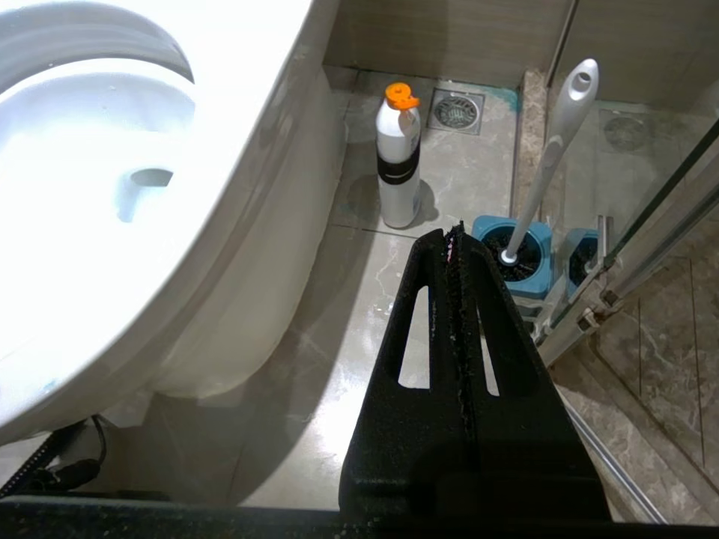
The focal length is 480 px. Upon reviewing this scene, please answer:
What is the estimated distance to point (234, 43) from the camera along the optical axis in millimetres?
431

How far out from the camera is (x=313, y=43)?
45.5 centimetres

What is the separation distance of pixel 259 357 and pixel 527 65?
68.0 centimetres

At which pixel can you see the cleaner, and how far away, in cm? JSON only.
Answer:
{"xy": [398, 160], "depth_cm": 63.5}

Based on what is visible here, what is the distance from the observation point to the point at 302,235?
72.9 centimetres

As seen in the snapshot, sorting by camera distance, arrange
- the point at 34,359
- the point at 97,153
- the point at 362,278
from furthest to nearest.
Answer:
the point at 362,278 > the point at 97,153 > the point at 34,359

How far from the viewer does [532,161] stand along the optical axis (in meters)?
0.77

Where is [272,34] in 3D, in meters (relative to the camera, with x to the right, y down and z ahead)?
(-0.077, -0.208, 0.432)

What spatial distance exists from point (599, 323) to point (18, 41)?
61.8cm

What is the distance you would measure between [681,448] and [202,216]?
646 mm

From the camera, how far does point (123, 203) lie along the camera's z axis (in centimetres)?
59.8

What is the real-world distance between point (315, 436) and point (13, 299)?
0.39 meters

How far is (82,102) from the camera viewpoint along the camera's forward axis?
544 mm

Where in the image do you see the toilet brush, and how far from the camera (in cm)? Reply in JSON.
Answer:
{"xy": [555, 141], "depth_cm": 38.3}

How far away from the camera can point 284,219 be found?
0.67 metres

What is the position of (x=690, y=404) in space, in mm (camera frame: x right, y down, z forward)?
(451, 184, 607)

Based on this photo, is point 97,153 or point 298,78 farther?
point 97,153

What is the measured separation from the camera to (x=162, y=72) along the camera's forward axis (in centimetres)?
51.1

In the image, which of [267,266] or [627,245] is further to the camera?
[267,266]
